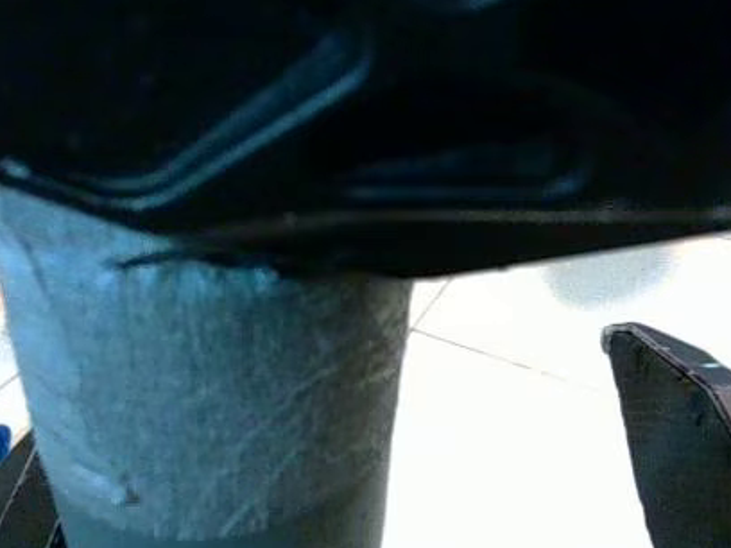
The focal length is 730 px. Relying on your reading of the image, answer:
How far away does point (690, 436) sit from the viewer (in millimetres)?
83

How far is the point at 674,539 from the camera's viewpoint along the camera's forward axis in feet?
0.284

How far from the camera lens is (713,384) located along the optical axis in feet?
0.271

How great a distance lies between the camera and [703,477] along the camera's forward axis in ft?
0.264

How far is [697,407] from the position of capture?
0.271 feet

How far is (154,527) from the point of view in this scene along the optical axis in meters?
0.061

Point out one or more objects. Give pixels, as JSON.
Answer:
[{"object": "handle", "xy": [215, 434]}]

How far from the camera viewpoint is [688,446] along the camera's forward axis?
8.3cm
